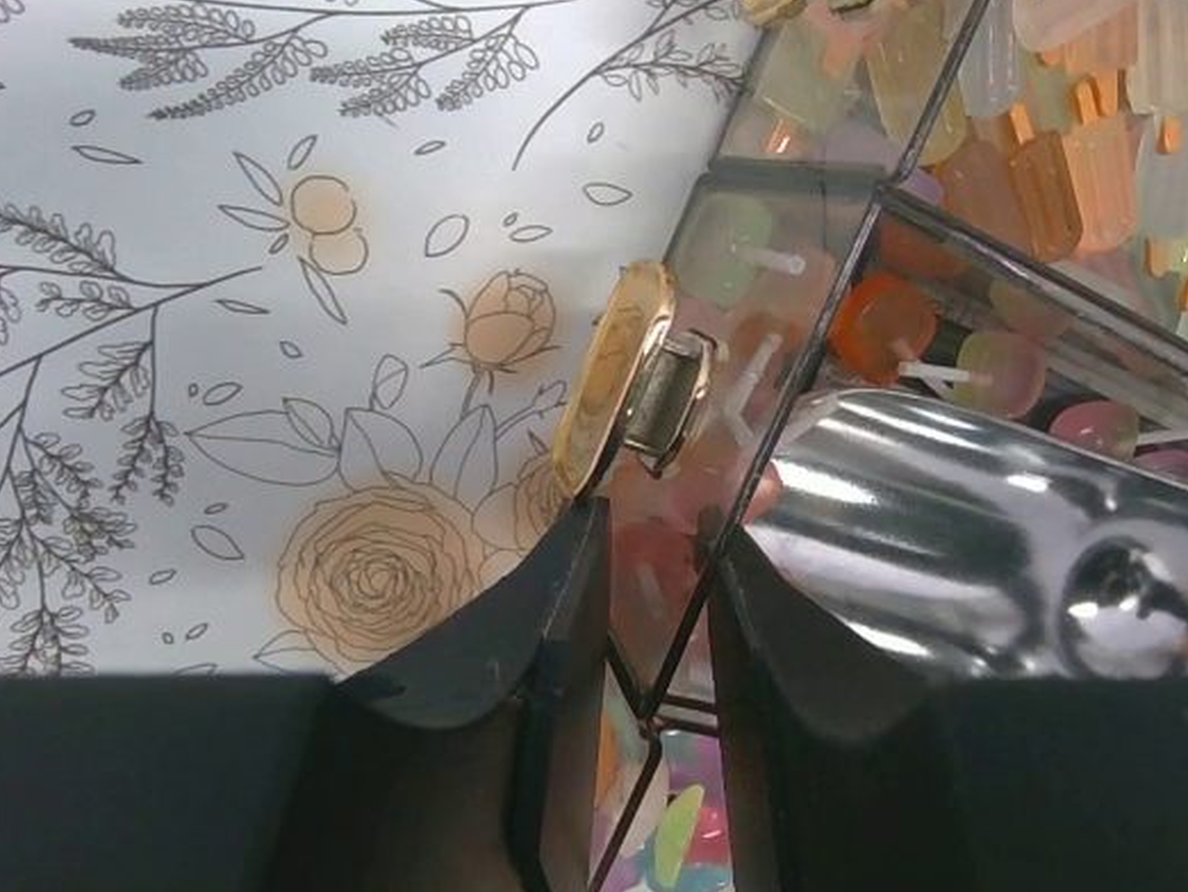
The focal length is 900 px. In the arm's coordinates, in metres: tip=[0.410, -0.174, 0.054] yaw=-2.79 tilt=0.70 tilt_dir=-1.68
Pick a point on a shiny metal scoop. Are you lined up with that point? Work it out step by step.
Shiny metal scoop: at (986, 549)
Spot straight below the gripper: (654, 523)
Offset right in the image ≈ 0.073 m
Offset up in the image ≈ -0.018 m
Image right, in the arm's axes = (cos(yaw), sin(yaw)) = (cos(-2.79), sin(-2.79)) = (-0.939, -0.344)
Image up, in the arm's axes = (-sin(yaw), cos(yaw)) = (0.344, -0.939)
Move = offset right × image right + offset up × image up = 0.073 × (-0.939, -0.344) + (-0.018) × (0.344, -0.939) = (-0.075, -0.008) m
Target = tip + move = (0.410, -0.174) + (-0.075, -0.008) = (0.335, -0.182) m
Length of the move = √((-0.075)² + (-0.008)²) = 0.075 m
Lined up (within 0.02 m)? 0.075 ≥ 0.02, so no
